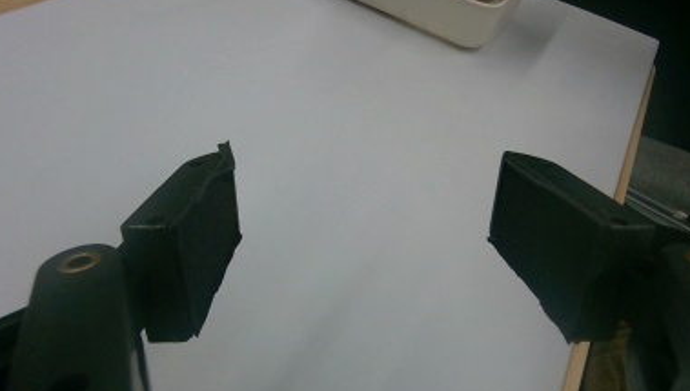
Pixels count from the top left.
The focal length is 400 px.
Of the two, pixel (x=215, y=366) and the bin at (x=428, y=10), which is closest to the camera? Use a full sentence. Between pixel (x=215, y=366) and the bin at (x=428, y=10), the lens is nearest to pixel (x=215, y=366).
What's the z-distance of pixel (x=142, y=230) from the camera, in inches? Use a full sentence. Pixel (x=142, y=230) has a depth from the camera of 2.9 inches.
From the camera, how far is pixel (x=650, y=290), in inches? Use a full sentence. Pixel (x=650, y=290) has a depth from the camera of 2.8 inches.
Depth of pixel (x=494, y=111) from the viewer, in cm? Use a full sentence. Seen from the camera, pixel (x=494, y=111) lies at a depth of 34.9 centimeters.
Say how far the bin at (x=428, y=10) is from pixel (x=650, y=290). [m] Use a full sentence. As the crow flies, the bin at (x=428, y=10) to pixel (x=650, y=290) is 0.383 meters.
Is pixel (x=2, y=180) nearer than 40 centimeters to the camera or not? yes
